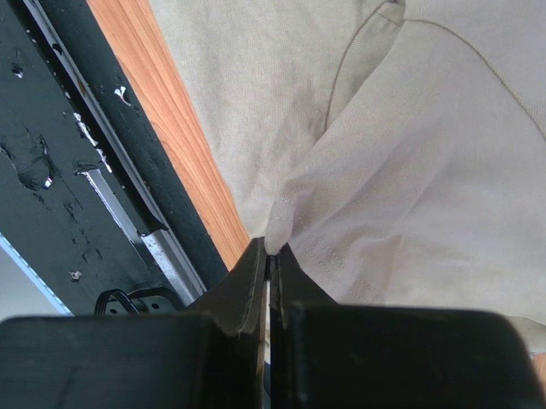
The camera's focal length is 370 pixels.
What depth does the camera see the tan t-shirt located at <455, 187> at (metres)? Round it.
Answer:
0.20 m
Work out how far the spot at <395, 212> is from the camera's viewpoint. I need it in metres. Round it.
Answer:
0.20 m
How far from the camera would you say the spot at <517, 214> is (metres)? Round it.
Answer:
0.20 m
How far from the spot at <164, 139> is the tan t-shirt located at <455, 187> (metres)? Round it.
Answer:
0.16 m
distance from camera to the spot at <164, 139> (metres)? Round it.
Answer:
0.21 m
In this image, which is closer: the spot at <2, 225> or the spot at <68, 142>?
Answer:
The spot at <68, 142>
